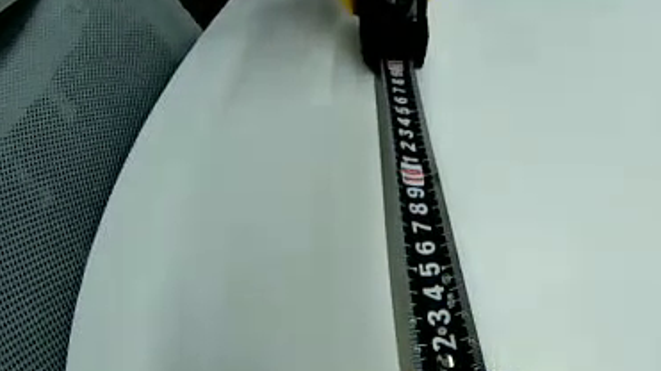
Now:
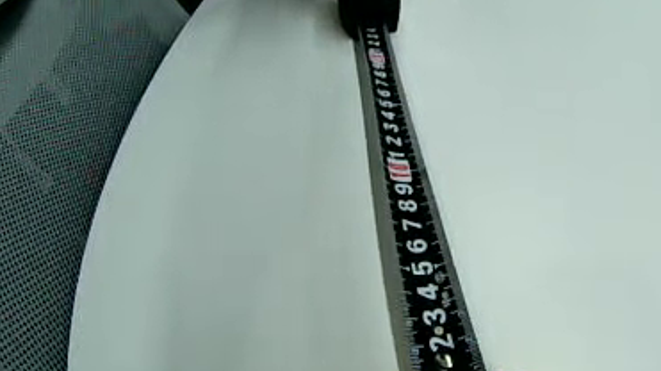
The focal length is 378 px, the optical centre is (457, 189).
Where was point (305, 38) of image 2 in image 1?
[321, 60]
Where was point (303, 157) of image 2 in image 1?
[312, 194]
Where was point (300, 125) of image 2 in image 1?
[310, 158]
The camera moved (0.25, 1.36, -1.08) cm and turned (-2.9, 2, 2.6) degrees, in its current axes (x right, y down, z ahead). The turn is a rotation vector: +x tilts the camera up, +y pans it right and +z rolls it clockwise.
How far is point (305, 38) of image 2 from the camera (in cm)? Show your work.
In image 1: (321, 60)
Lens distortion: too large to triangulate
Depth by eye: about 27.5 cm
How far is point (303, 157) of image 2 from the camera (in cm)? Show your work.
In image 1: (312, 194)
Lens distortion: too large to triangulate
Depth by eye: about 18.6 cm
